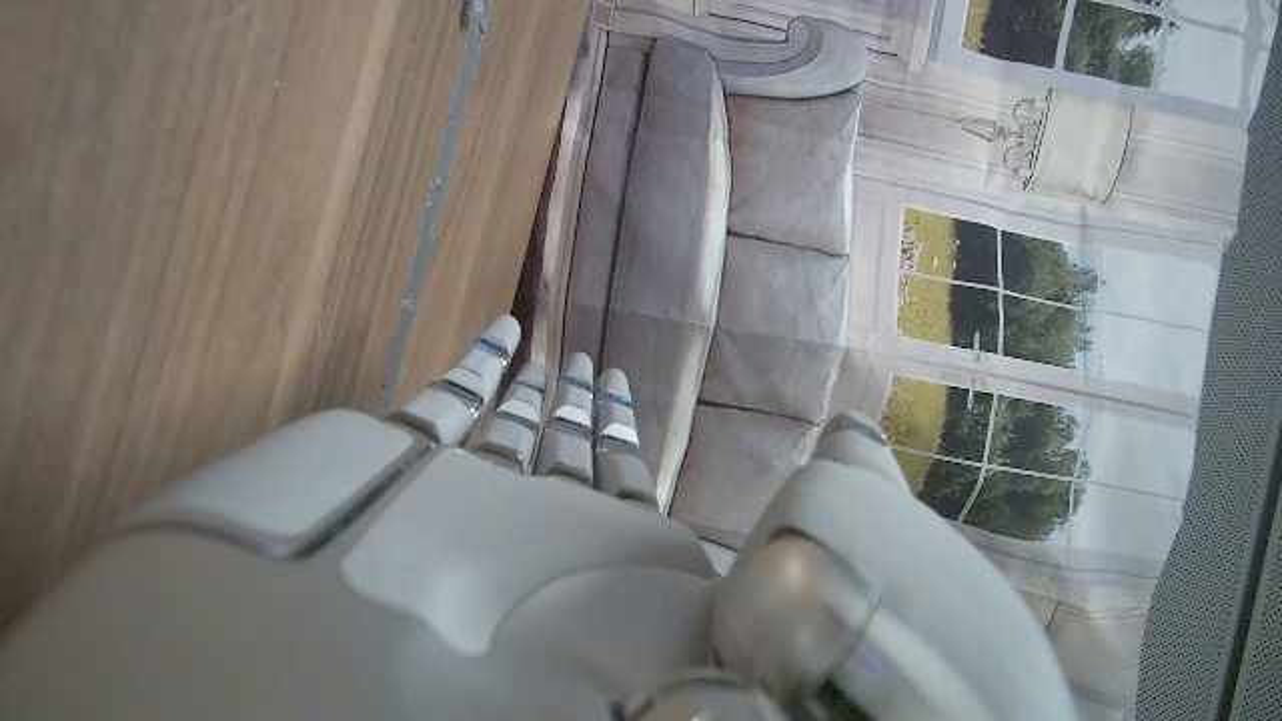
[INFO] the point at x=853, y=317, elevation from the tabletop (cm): 38
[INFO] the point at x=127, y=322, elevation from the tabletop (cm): 0
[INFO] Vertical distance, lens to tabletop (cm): 11
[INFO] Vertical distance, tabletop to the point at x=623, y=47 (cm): 5
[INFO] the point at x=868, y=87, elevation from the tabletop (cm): 35
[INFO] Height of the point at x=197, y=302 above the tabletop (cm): 0
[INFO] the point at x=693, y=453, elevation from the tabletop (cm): 25
